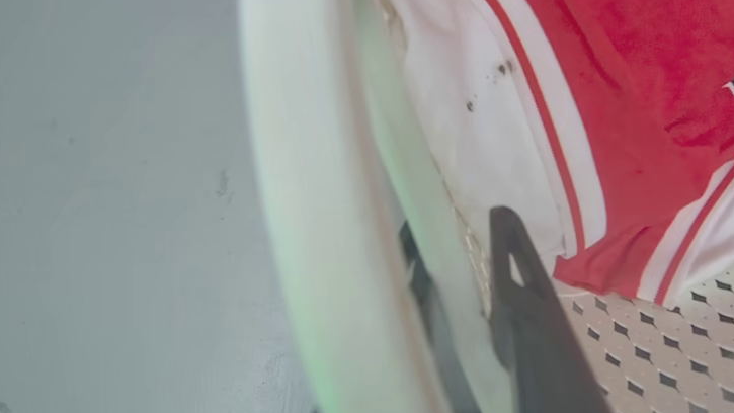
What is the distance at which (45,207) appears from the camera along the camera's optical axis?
0.43 m

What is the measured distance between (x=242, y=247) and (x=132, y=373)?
0.443 ft

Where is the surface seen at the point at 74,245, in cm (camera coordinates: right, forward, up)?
(-22.1, 43.3, -3.0)

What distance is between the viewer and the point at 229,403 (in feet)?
1.42

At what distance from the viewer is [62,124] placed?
0.43 meters

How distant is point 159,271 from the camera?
426 millimetres

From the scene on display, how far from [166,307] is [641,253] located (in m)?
0.36

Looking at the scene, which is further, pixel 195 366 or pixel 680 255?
pixel 195 366

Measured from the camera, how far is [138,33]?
421 millimetres

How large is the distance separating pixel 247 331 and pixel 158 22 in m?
0.25

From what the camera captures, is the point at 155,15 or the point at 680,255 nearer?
the point at 680,255

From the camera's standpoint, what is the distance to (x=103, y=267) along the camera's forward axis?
0.43 m

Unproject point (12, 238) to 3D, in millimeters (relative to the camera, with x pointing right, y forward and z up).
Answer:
(-270, 440, -24)

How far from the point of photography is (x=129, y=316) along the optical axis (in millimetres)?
433

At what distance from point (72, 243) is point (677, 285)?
0.43m

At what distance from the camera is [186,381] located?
0.43m

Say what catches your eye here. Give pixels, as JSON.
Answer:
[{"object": "white side handle", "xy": [286, 96]}]
